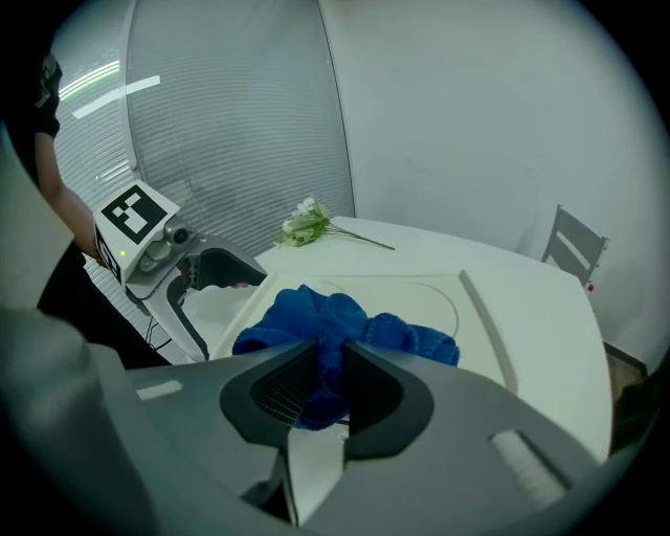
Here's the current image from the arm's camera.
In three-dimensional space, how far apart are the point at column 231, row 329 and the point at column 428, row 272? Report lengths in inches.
12.6
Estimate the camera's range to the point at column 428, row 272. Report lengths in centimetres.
27.7
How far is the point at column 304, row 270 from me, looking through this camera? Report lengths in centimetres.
34.0
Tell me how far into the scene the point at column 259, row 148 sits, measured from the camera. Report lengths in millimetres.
550
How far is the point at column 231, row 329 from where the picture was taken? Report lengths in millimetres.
137
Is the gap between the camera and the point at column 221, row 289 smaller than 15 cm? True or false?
false
